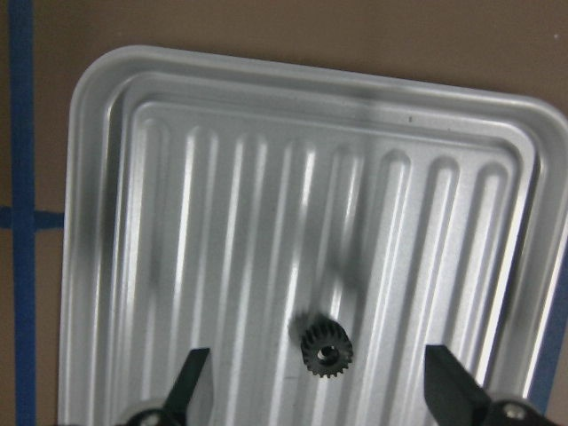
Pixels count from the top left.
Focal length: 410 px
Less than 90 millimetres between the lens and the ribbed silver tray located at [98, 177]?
No

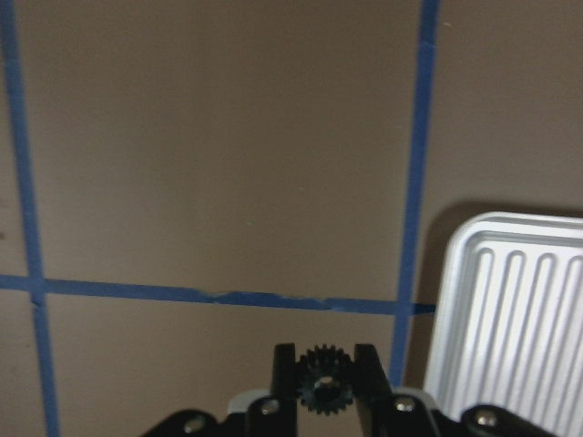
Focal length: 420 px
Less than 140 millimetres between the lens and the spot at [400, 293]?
No

